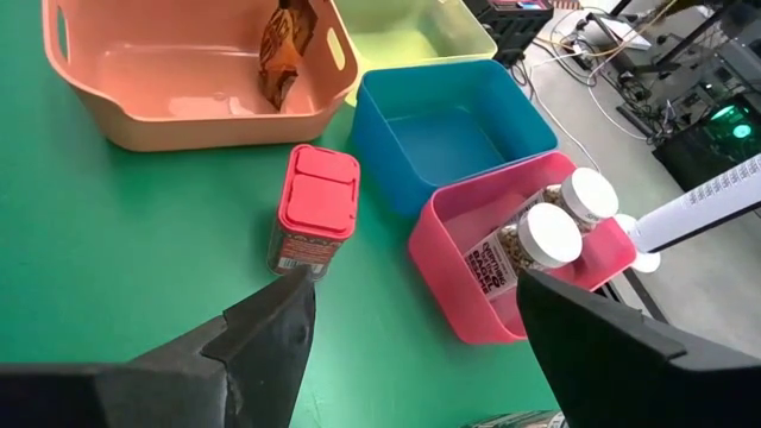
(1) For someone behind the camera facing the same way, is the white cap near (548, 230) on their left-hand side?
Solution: no
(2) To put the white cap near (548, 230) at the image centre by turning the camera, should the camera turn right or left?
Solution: right
